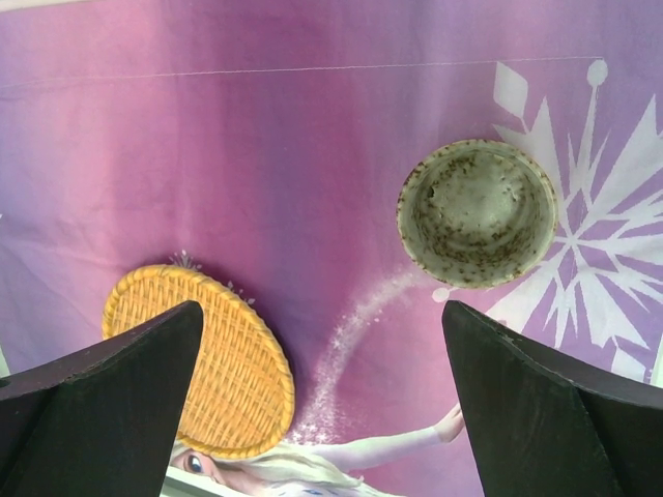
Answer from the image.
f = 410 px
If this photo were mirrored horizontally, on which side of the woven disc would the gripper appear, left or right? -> Left.
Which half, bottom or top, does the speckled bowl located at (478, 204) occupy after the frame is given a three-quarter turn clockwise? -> Top.
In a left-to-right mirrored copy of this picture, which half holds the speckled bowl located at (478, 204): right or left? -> Left.
